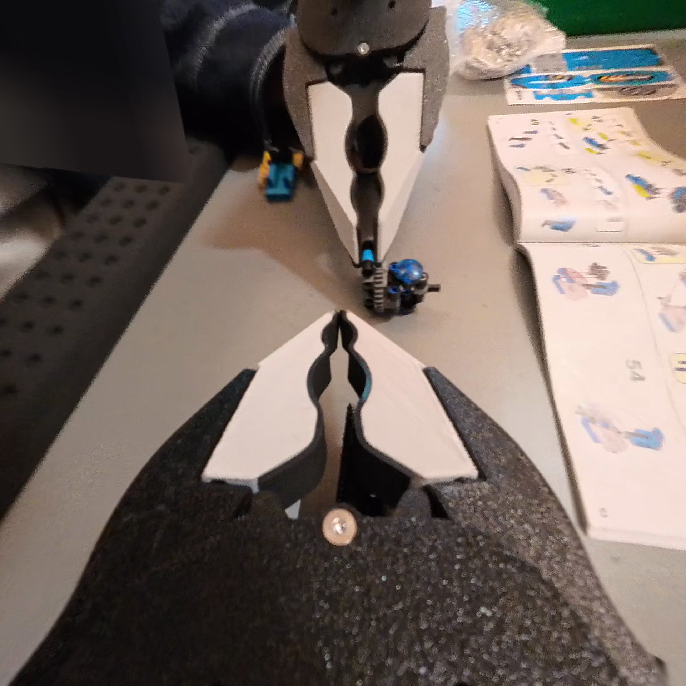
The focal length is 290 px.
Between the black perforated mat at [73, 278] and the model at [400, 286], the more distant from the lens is the black perforated mat.
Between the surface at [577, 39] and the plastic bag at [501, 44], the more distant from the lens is the surface at [577, 39].
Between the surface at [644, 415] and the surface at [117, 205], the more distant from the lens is the surface at [117, 205].
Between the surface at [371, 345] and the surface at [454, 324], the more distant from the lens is the surface at [454, 324].
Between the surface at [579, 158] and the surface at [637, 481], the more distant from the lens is the surface at [579, 158].
